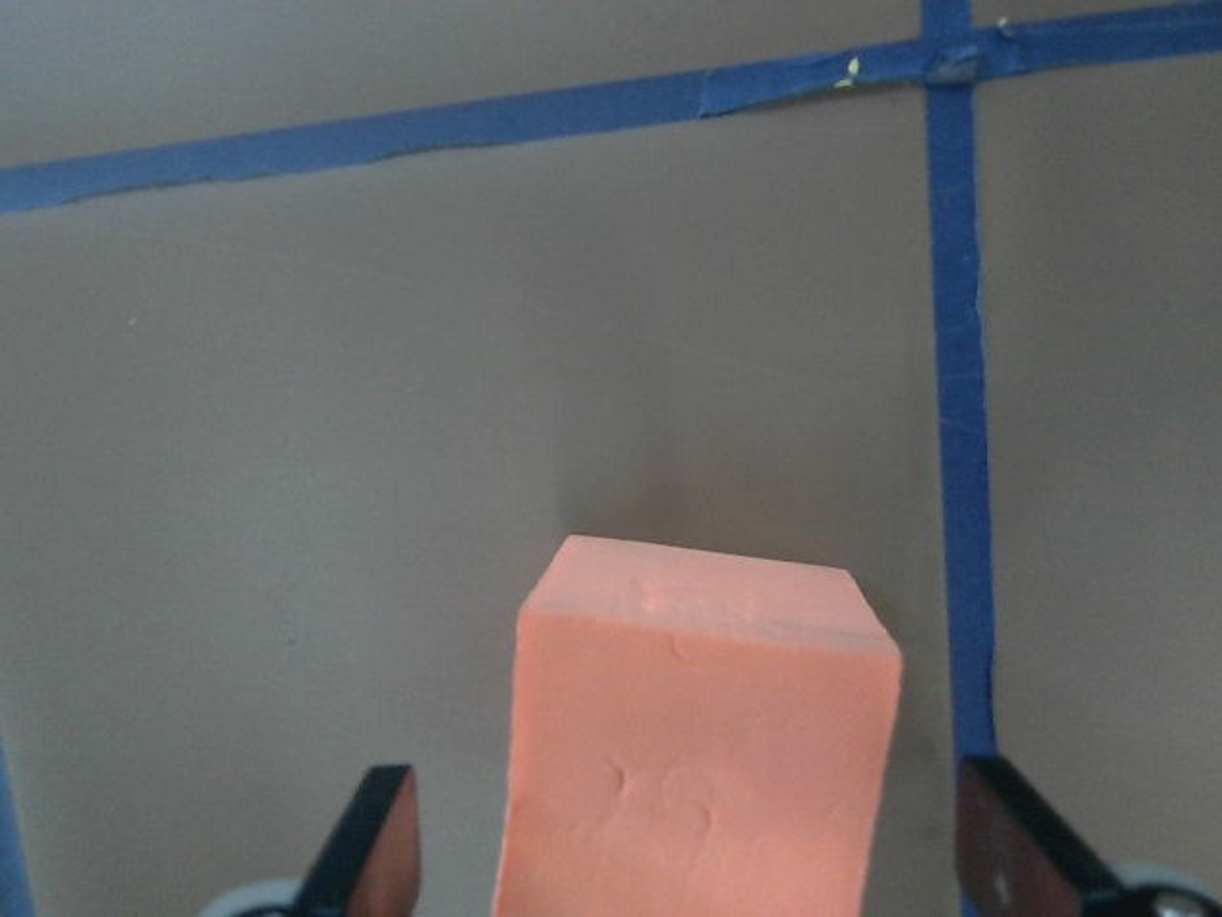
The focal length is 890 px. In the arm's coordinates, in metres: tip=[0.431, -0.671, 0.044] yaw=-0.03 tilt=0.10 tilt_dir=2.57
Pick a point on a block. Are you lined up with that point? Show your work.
Block: at (707, 696)
Spot straight below the gripper: (681, 780)
Gap right in the image ≈ 0.004 m
Gap up in the image ≈ 0.021 m
Image right, in the arm's axes = (cos(yaw), sin(yaw)) = (cos(-0.03), sin(-0.03)) = (1.000, -0.030)
Image up, in the arm's axes = (-sin(yaw), cos(yaw)) = (0.030, 1.000)
Move = gap right · image right + gap up · image up = 0.004 · (1.000, -0.030) + 0.021 · (0.030, 1.000) = (0.005, 0.021) m
Goal = tip + move = (0.431, -0.671) + (0.005, 0.021) = (0.436, -0.650) m
Length of the move = √(0.005² + 0.021²) = 0.022 m
Lined up (within 0.02 m)? 0.022 ≥ 0.02, so no
